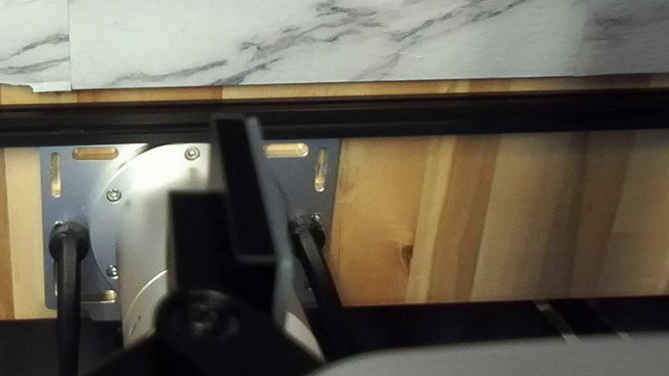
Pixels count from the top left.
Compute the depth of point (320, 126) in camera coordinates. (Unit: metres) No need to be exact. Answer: 0.56 m.
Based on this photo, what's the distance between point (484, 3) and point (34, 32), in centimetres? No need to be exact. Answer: 26 cm.
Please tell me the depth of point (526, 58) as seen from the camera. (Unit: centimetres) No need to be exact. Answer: 59 cm.
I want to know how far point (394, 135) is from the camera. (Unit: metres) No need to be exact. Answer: 0.58 m.
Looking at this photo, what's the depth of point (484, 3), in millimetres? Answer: 562 mm.
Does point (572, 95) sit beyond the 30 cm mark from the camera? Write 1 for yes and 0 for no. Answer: 1
